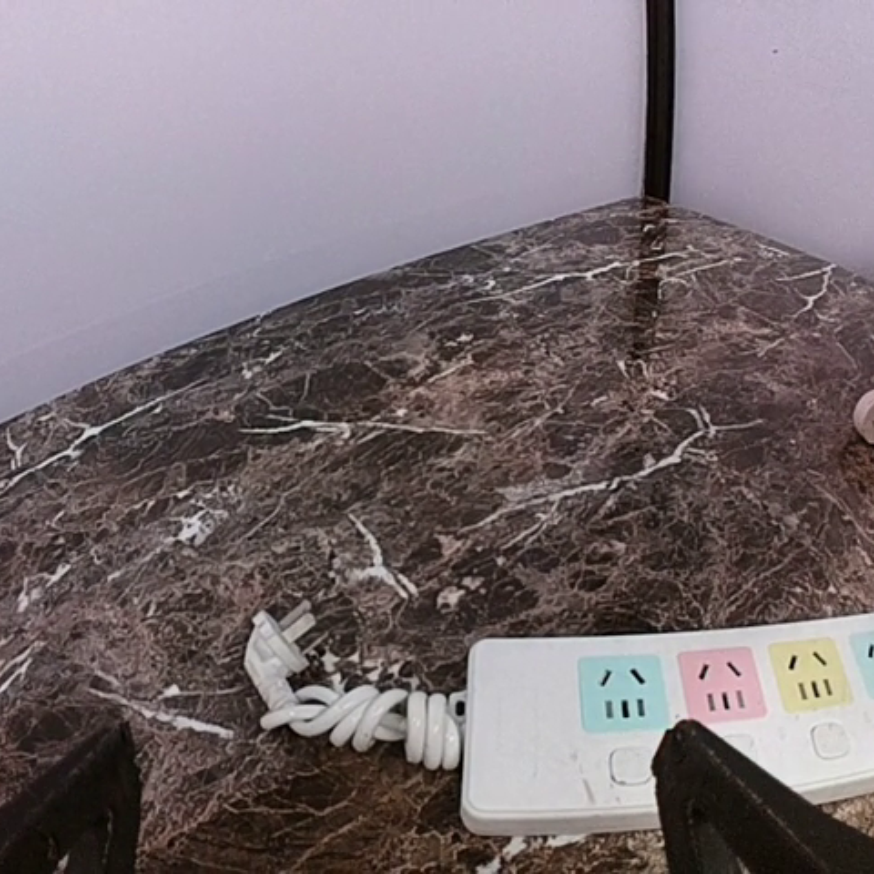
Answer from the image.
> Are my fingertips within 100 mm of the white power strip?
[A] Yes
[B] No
B
